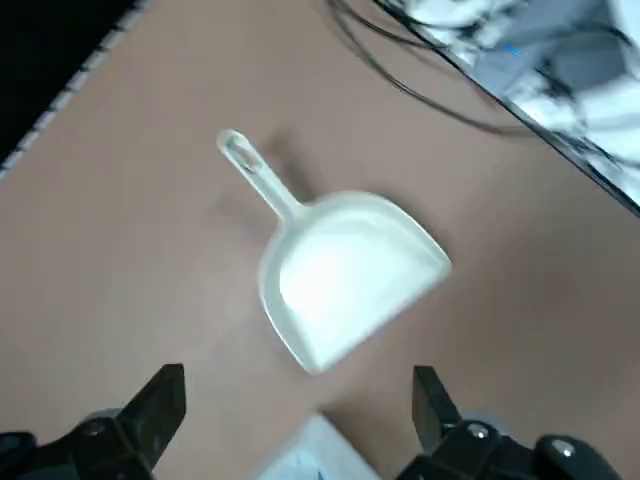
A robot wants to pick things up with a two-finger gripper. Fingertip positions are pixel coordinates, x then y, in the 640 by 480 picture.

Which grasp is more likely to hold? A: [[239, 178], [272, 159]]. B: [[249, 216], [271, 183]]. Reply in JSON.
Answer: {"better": "A", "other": "finger_hits_object"}

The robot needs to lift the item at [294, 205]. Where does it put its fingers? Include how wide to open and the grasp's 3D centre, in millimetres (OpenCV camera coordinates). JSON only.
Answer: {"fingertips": [[246, 188], [274, 162]], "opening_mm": 53, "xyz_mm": [-84, -97, 534]}

